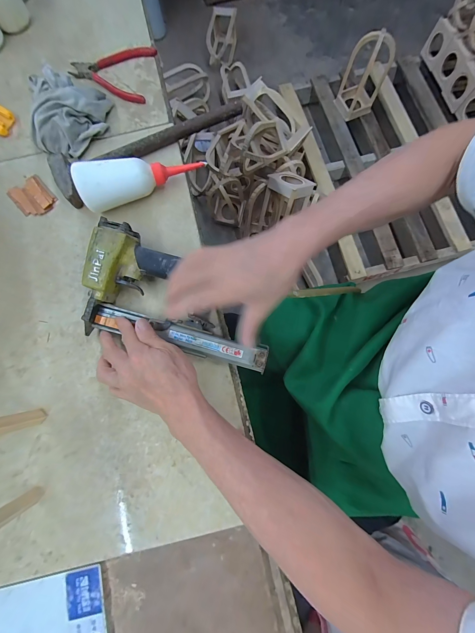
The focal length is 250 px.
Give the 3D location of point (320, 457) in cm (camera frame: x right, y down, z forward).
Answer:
(14.4, 24.4, 42.7)

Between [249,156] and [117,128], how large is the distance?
0.503 m

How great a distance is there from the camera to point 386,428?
27.6 cm

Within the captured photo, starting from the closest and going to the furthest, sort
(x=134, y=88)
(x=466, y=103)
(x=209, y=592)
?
(x=209, y=592) → (x=134, y=88) → (x=466, y=103)

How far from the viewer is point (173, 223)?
37.6cm

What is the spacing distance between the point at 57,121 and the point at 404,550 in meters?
0.928

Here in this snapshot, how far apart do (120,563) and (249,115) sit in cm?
142.3

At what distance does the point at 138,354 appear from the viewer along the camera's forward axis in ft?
0.905

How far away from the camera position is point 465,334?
20.5 cm

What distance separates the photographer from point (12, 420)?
288 millimetres

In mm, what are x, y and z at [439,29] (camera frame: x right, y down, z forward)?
(876, -1246, 1071)

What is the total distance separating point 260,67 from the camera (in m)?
1.355

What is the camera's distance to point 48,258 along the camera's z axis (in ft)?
1.218

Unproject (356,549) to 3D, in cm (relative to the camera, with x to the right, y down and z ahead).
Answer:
(9.7, 19.0, 20.1)

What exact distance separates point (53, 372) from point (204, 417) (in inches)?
9.31

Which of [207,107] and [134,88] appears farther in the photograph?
[207,107]

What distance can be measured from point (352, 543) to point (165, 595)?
24.8 centimetres

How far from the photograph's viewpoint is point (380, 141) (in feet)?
3.607

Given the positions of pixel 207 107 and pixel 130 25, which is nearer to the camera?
pixel 130 25

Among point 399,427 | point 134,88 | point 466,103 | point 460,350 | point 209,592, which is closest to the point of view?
point 460,350

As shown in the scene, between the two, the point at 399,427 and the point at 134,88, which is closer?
the point at 399,427

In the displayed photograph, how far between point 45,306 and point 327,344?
439 mm

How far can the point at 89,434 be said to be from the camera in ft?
1.060
